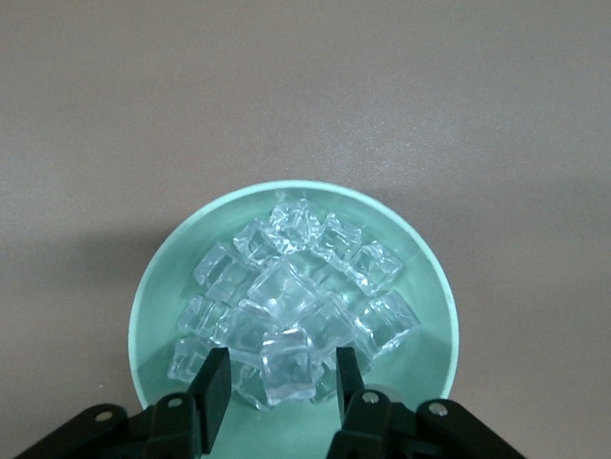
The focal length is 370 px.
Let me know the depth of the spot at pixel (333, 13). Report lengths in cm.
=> Approximately 19.2 cm.
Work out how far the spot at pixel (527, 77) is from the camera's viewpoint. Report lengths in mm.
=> 196 mm.
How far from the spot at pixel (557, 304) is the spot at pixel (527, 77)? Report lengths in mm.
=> Approximately 125 mm.
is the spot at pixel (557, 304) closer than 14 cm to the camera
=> nope
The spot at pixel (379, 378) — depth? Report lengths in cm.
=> 17.7 cm, roughly.
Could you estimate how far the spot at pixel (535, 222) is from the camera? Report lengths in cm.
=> Somewhere near 20.2 cm.
